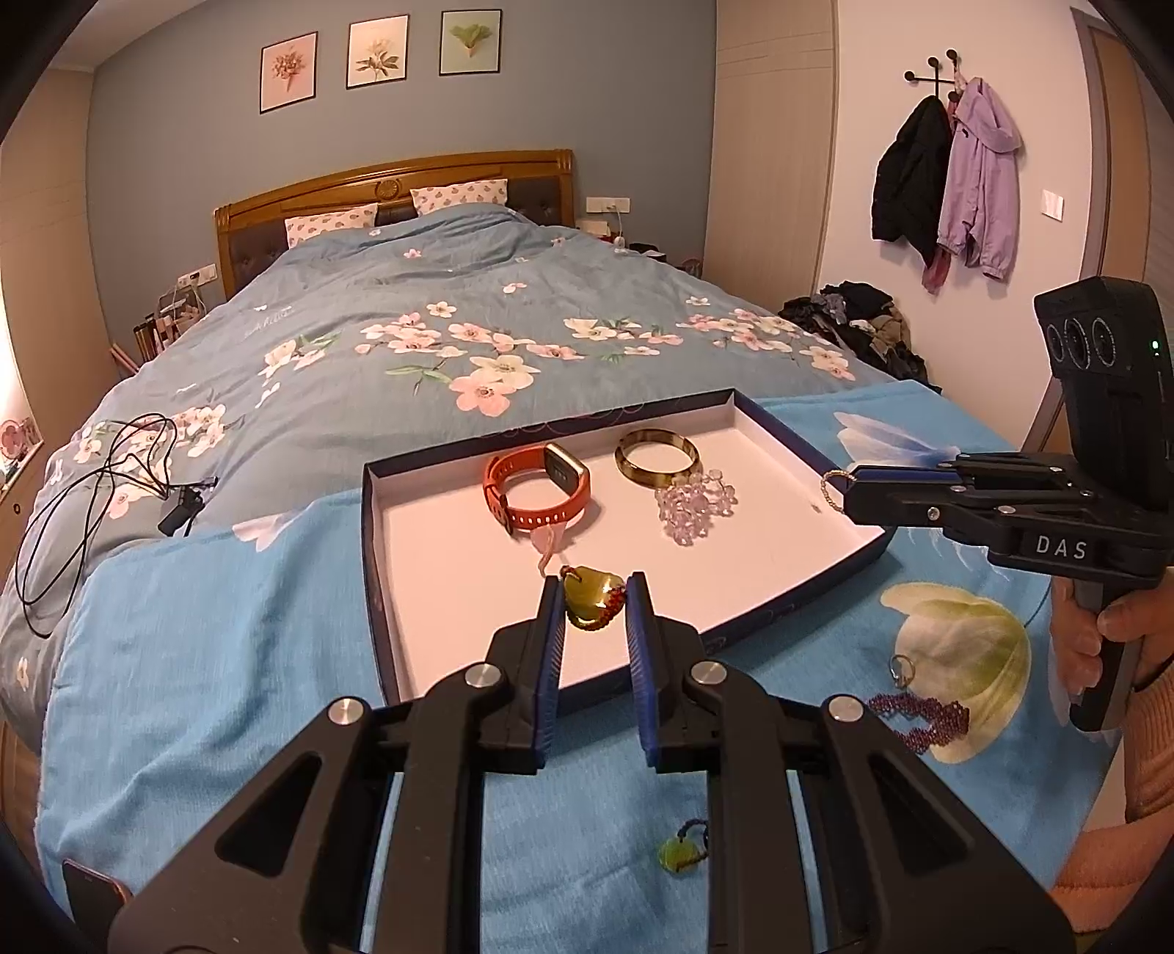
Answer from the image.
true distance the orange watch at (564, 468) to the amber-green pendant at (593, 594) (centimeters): 17
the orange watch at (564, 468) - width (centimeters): 7
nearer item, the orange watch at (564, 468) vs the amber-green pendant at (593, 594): amber-green pendant
